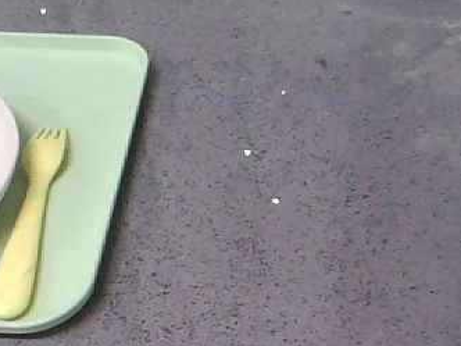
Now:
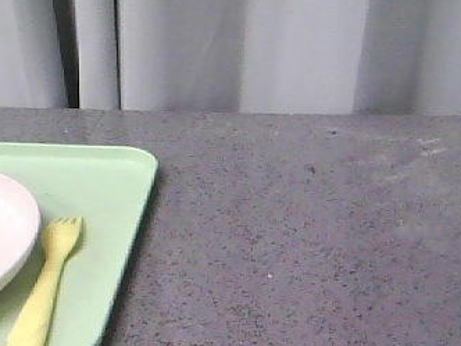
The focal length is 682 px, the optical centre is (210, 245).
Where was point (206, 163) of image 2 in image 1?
[203, 55]
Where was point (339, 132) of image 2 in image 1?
[353, 13]
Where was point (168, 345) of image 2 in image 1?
[166, 287]
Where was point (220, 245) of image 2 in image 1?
[220, 162]
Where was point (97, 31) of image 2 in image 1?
out of view
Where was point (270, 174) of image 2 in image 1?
[275, 69]
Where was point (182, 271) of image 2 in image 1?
[179, 196]
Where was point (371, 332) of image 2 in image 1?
[385, 270]
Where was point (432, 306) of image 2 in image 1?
[451, 237]
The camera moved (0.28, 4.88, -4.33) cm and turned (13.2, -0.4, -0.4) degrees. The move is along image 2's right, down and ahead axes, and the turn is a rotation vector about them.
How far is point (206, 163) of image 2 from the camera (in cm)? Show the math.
Same point in image 1: (203, 55)
Lens distortion: small
Corrected for the turn = (203, 55) rotated by (-13.2, 0.4, 0.4) degrees = (209, 217)
Disparity in y = 217 − 163 = 54 px
Pixels from centre = 217 − 245 = -28 px
Depth = (focal length × move down − pixels from centre × move ahead) ÷ disparity = (682 × 4.88 − (-28) × (-4.33)) ÷ 54 = (3328.16 − 121.24) ÷ 54 = 3206.92 ÷ 54 = 59.4 cm
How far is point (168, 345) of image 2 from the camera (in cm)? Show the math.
Same point in image 1: (166, 287)
Lens distortion: small
Corrected for the turn = (166, 287) rotated by (-13.2, 0.4, 0.4) degrees = (168, 450)
Disparity in y = 450 − 345 = 105 px
Pixels from centre = 450 − 245 = 205 px
Depth = (focal length × move down − pixels from centre × move ahead) ÷ disparity = (682 × 4.88 − 205 × (-4.33)) ÷ 105 = (3328.16 − (-887.65)) ÷ 105 = 4215.81 ÷ 105 = 40.2 cm
